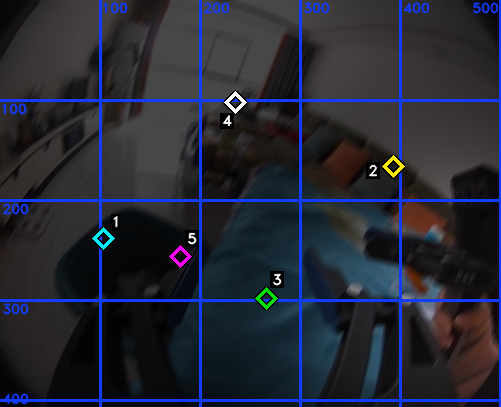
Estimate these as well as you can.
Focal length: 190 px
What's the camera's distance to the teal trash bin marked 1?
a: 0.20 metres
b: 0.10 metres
a: 0.20 metres
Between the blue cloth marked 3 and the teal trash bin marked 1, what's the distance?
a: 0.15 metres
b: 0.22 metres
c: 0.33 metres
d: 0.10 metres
b: 0.22 metres
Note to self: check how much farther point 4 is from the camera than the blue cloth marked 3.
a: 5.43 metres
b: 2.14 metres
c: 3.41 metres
c: 3.41 metres
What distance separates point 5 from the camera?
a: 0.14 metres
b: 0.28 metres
b: 0.28 metres
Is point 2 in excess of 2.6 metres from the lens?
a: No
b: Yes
a: No
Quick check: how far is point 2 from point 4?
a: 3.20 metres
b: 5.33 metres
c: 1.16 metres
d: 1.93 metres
a: 3.20 metres
